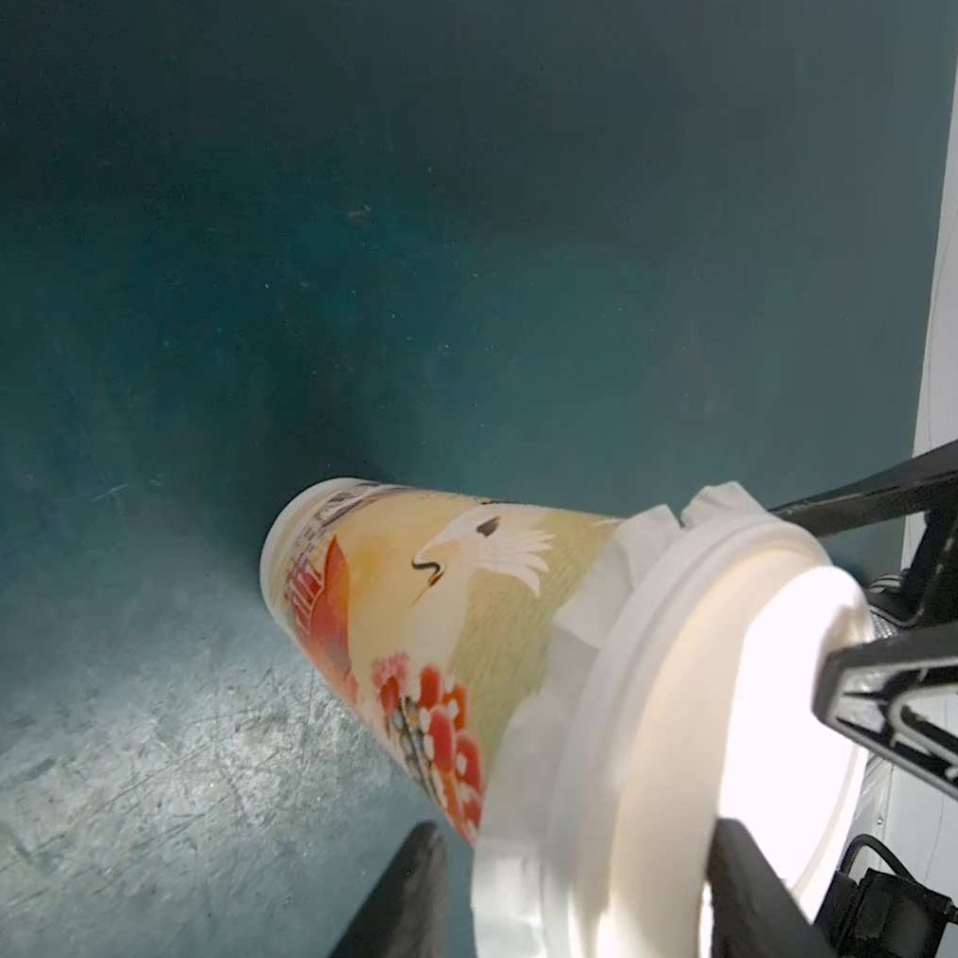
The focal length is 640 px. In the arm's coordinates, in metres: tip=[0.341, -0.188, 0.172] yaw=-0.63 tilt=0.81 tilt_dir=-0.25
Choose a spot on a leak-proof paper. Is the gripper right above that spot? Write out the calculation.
Leak-proof paper: pixel (509, 942)
Where the gripper would land: (575, 869)
Offset right in the picture ≈ -0.006 m
Offset up in the picture ≈ -0.012 m
Picture right, in the arm's axes = (cos(yaw), sin(yaw)) = (cos(-0.63), sin(-0.63)) = (0.808, -0.589)
Picture up, in the arm's axes = (-sin(yaw), cos(yaw)) = (0.589, 0.808)
Move = offset right × picture right + offset up × picture up = -0.006 × (0.808, -0.589) + (-0.012) × (0.589, 0.808) = (-0.012, -0.006) m
Goal = tip + move = (0.341, -0.188) + (-0.012, -0.006) = (0.329, -0.194) m
Length of the move = √((-0.012)² + (-0.006)²) = 0.013 m
Lined up (within 0.02 m)? 0.013 < 0.02, so yes
